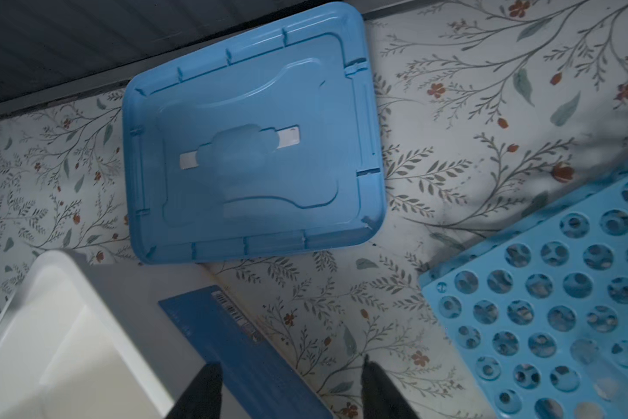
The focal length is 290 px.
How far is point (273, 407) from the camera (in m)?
0.24
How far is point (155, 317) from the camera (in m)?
0.23
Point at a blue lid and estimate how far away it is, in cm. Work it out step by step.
Pixel: (253, 145)
Edge pixels: (238, 35), (262, 255)
Apparent size = sqrt((262 - 238)^2 + (255 - 35)^2) = 221 px
Real size ≈ 25.0 cm
Depth = focal length * real size / apparent size = 290 * 25.0 / 221 = 32.8 cm
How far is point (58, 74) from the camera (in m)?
0.48
